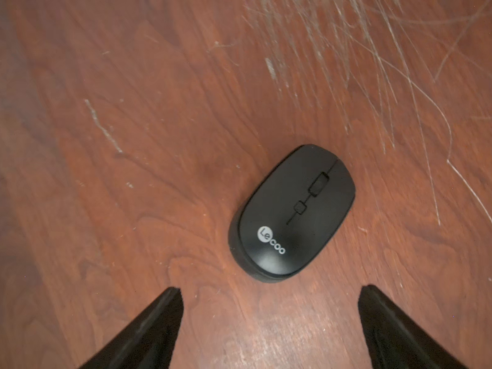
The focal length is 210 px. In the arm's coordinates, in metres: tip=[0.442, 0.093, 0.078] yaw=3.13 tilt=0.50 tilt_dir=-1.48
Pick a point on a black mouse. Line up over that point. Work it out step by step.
Black mouse: at (291, 216)
Where the gripper would land: (276, 267)
Offset right in the picture ~ 0.010 m
Offset up in the picture ~ 0.031 m
Picture right, in the arm's axes = (cos(yaw), sin(yaw)) = (cos(3.13), sin(3.13)) = (-1.000, 0.012)
Picture up, in the arm's axes = (-sin(yaw), cos(yaw)) = (-0.012, -1.000)
Move = offset right * picture right + offset up * picture up = 0.010 * (-1.000, 0.012) + 0.031 * (-0.012, -1.000) = (-0.010, -0.031) m
New position = tip + move = (0.442, 0.093) + (-0.010, -0.031) = (0.432, 0.062) m
Length of the move = sqrt((-0.010)**2 + (-0.031)**2) = 0.033 m
Lined up before moving (within 0.02 m)? 0.033 >= 0.02, so no
